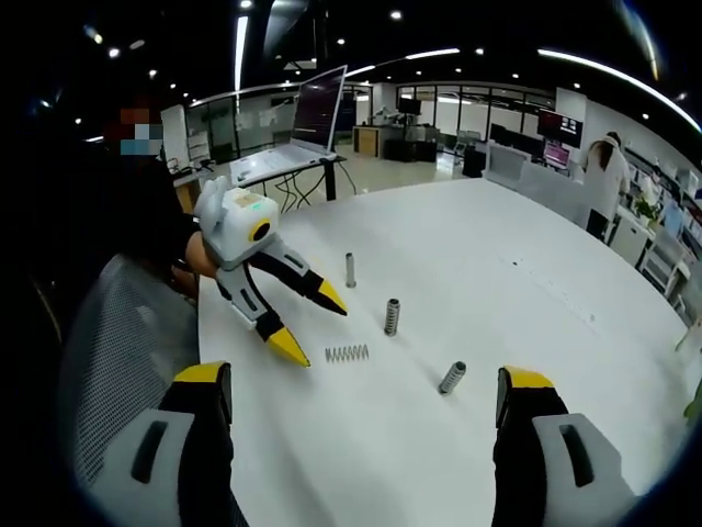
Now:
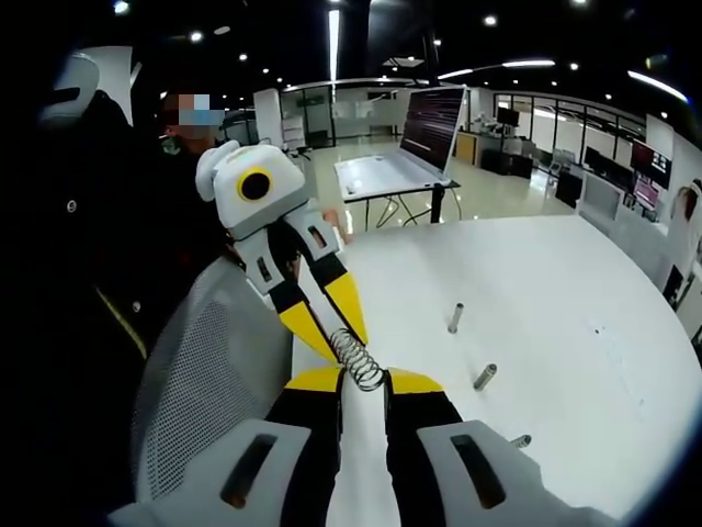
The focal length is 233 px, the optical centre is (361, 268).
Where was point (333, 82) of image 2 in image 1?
[237, 92]
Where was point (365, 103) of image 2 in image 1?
[269, 111]
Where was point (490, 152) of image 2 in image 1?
[393, 141]
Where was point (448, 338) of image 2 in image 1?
[347, 293]
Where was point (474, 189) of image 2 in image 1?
[377, 177]
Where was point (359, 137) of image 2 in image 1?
[263, 147]
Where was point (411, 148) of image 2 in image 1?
[300, 135]
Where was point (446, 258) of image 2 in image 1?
[340, 227]
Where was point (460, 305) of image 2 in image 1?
[349, 255]
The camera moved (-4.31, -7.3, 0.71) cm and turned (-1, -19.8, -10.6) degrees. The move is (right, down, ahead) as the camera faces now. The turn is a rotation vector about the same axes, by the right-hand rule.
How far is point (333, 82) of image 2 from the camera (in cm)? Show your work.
Same point in image 1: (237, 92)
Lens distortion: too large to triangulate
Estimated depth ~ 464.5 cm
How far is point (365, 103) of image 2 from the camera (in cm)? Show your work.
Same point in image 1: (269, 111)
Lens distortion: too large to triangulate
Estimated depth ~ 493.0 cm
